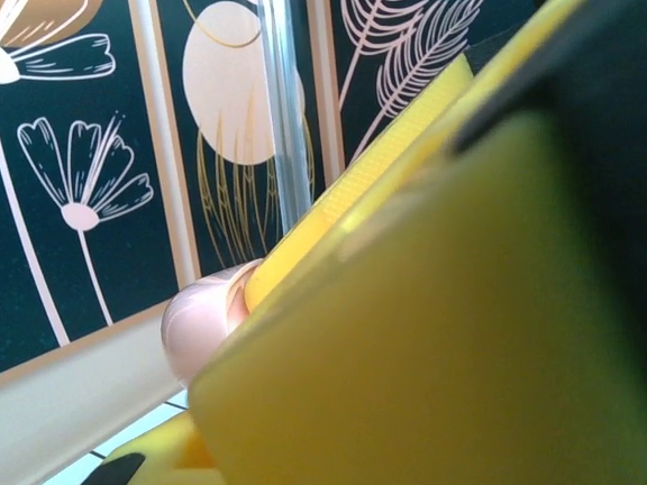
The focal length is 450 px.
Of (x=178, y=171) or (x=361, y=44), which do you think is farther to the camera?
(x=361, y=44)

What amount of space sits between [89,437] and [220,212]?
34.2 centimetres

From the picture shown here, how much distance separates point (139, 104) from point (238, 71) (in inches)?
8.05

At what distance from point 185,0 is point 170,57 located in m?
0.091

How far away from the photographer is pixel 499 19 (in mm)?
597

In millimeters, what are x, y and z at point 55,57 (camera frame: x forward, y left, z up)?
(472, 285, 197)

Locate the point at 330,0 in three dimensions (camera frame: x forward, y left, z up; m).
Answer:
(0.709, -0.012, 0.388)

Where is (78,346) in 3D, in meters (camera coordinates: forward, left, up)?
(0.500, 0.277, -0.117)

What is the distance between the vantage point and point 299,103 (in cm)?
77.9

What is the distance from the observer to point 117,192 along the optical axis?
0.538m

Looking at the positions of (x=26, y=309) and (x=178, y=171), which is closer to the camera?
(x=26, y=309)

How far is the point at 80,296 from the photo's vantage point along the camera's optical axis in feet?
1.649

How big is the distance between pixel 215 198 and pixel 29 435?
37.1 centimetres

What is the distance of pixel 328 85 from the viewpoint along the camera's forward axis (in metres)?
0.752

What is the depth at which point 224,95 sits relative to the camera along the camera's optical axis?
0.686 metres

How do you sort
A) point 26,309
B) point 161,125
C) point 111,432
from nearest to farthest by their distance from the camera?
point 26,309, point 111,432, point 161,125

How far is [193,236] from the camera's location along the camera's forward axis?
0.643m

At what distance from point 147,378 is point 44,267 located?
0.195 metres

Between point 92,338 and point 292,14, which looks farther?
point 292,14

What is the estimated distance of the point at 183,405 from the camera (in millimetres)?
549

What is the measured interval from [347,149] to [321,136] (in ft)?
0.182

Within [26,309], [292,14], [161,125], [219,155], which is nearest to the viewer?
[26,309]

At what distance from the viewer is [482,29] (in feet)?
2.006
